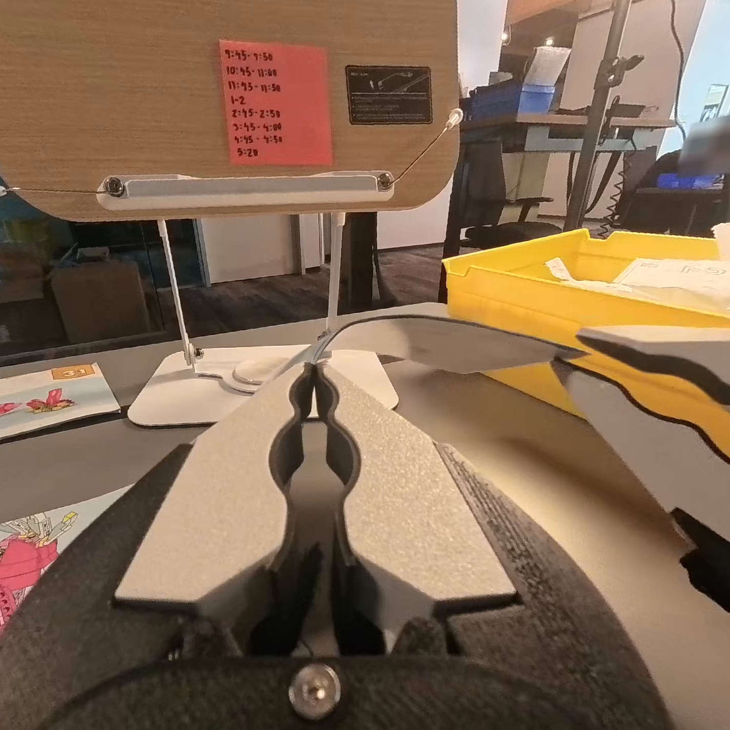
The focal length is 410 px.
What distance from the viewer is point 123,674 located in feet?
0.155

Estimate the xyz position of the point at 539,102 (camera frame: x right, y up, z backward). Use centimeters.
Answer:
(73.2, 111.9, -204.8)

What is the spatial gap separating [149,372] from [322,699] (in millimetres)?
413

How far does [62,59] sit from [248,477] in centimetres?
33.5

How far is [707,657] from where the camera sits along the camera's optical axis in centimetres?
16.8

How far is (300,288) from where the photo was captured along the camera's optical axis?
3717 mm

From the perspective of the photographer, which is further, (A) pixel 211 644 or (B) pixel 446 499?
(B) pixel 446 499

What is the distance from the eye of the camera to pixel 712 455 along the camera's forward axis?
13.3cm

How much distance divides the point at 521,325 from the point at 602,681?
1.072ft

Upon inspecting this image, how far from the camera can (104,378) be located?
37.6cm

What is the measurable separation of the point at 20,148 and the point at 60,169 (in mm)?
25

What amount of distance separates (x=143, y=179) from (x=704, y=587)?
349 millimetres

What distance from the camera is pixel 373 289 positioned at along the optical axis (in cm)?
335.5

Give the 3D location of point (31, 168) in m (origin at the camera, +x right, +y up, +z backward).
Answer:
(-0.222, 0.128, -0.265)

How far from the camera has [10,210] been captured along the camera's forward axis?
3.983 metres

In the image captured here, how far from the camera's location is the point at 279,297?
343.6 cm

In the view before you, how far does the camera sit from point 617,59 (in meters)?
0.738

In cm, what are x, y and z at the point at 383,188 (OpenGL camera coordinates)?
(1.0, 13.1, -33.6)

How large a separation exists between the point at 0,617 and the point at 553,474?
0.307 meters
